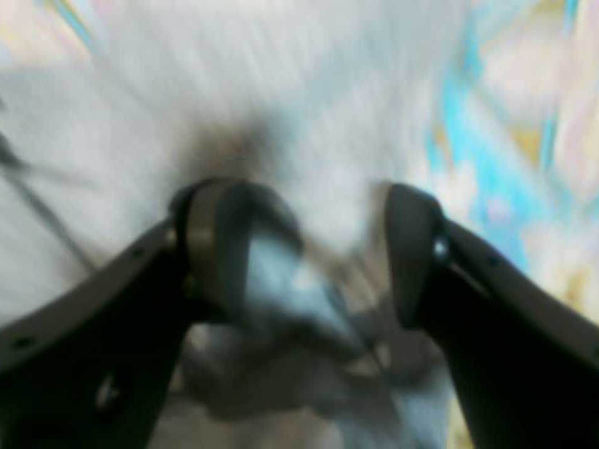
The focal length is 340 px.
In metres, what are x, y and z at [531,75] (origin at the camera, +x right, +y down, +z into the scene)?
(0.084, -0.054, 0.120)

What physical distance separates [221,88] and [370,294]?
3.99 inches

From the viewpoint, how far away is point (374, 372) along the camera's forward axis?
14.0 centimetres

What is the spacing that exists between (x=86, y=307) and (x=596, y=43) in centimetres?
17.4

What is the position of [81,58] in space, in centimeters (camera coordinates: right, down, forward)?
(-9.0, -6.8, 14.4)

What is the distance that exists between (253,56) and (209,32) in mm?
20

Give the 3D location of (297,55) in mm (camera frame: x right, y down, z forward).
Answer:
(-1, -65, 132)

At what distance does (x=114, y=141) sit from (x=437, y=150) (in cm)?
12.9

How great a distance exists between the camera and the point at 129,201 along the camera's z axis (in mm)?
145

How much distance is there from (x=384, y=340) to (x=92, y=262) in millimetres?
127

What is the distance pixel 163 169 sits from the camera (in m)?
0.142

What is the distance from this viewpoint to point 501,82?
0.122 m

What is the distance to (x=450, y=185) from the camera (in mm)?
127

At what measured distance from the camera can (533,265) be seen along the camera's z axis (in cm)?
12.6

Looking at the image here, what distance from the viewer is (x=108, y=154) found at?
0.144m

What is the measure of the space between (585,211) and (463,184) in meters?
0.045

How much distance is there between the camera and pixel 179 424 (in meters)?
0.154

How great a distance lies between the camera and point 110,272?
0.248 ft
